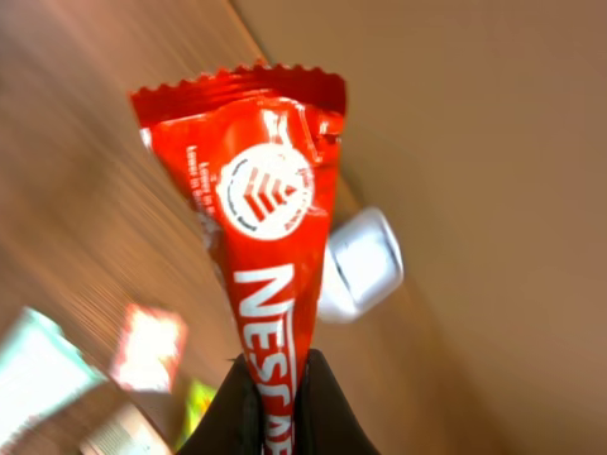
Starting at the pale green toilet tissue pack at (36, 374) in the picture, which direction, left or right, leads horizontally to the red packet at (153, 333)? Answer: right
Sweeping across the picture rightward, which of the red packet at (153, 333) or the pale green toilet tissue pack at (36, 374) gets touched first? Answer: the pale green toilet tissue pack
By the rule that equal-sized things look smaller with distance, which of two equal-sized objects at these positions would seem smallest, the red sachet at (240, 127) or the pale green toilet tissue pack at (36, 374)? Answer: the pale green toilet tissue pack
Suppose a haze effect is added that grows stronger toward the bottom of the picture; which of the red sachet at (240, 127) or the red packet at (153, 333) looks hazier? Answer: the red packet
